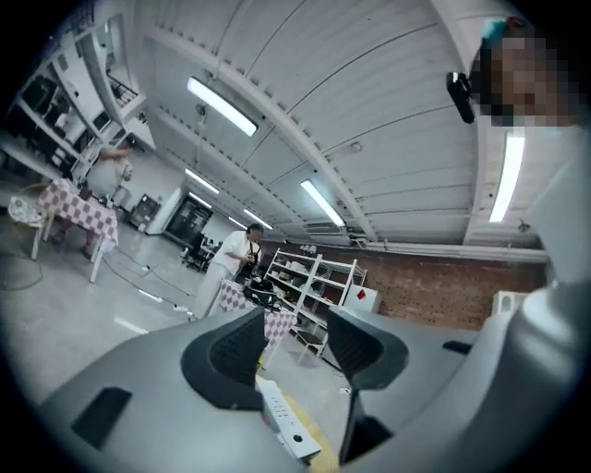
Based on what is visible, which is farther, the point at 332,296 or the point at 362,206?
the point at 332,296

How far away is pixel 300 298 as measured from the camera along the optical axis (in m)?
3.057

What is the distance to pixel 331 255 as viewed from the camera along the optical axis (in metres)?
3.932

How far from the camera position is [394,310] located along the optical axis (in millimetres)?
2146

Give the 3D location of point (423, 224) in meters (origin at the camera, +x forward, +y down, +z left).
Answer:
(2.062, -0.251, -2.333)

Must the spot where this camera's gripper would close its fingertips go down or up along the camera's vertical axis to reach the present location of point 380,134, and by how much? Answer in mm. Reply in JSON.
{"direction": "up", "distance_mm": 1242}

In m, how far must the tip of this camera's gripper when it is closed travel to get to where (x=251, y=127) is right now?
2.044

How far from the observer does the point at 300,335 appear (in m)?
1.884

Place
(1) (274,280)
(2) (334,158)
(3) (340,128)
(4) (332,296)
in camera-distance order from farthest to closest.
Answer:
1. (1) (274,280)
2. (4) (332,296)
3. (2) (334,158)
4. (3) (340,128)

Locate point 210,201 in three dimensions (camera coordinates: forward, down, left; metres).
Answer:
(4.650, -1.383, 3.324)

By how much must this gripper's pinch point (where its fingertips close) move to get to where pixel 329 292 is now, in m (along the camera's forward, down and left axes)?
(3.198, 1.305, -0.773)

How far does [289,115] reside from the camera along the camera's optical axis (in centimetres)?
145.4

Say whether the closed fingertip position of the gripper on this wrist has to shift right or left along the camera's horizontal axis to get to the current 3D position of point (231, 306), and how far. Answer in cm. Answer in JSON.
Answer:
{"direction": "left", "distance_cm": 67.2}

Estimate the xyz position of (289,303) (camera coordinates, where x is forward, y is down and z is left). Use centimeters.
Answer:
(328.7, 163.5, 21.4)

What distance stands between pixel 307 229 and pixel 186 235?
449.6 cm

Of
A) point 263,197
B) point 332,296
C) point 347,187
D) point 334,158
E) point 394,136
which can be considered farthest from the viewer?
point 263,197

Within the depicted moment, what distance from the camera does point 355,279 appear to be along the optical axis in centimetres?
302.1

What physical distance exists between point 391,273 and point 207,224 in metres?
5.955

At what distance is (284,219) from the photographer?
458.9 cm

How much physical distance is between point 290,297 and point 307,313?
1.073 m

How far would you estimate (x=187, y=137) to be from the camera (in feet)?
7.119

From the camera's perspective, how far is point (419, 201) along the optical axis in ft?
5.674

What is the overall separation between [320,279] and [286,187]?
7.289 feet

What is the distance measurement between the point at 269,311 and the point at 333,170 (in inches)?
83.17

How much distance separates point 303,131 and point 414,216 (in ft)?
7.544

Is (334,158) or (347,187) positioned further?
(347,187)

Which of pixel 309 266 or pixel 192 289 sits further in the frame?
pixel 309 266
